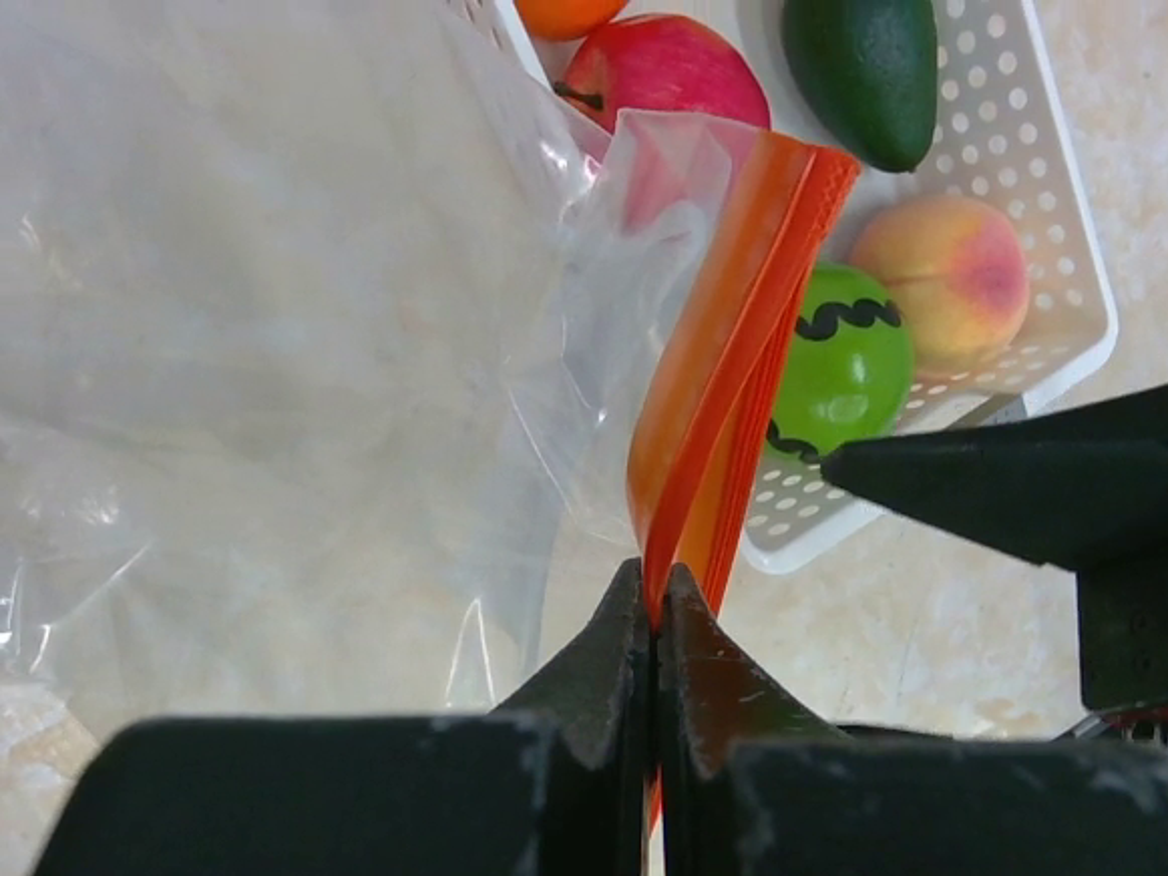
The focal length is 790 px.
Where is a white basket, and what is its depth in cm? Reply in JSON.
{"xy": [1002, 149], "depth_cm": 34.4}
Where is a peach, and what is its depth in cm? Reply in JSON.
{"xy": [945, 252], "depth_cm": 32.6}
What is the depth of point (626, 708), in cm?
8.3
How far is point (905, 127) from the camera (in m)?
0.336
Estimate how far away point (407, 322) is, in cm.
30.8
